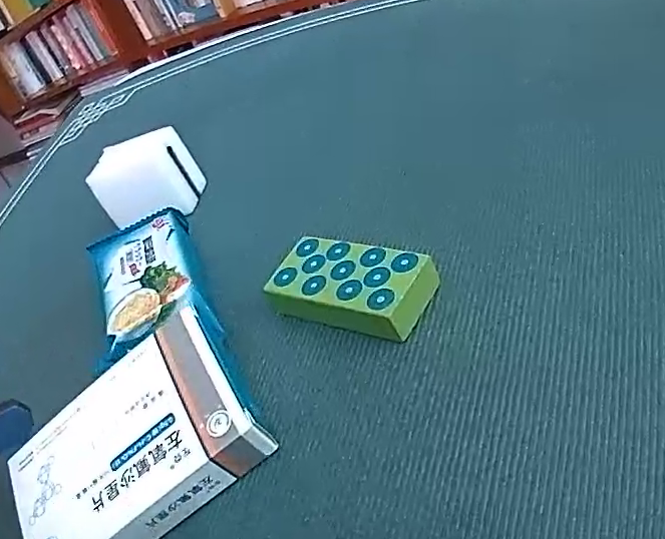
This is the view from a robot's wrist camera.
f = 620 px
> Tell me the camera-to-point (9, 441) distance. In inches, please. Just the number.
8.6
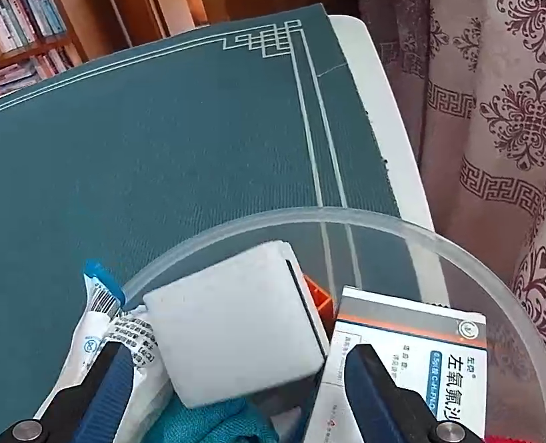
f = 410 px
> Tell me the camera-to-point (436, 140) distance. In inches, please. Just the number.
28.0
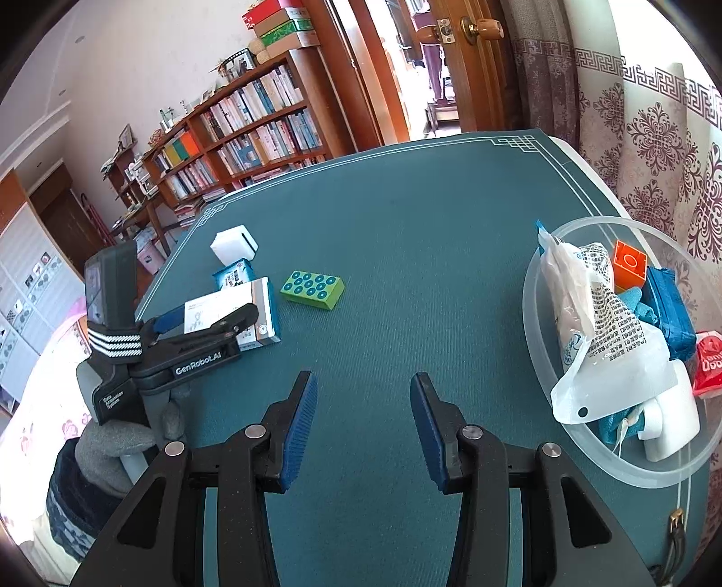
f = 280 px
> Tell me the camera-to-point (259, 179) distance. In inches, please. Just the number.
55.5
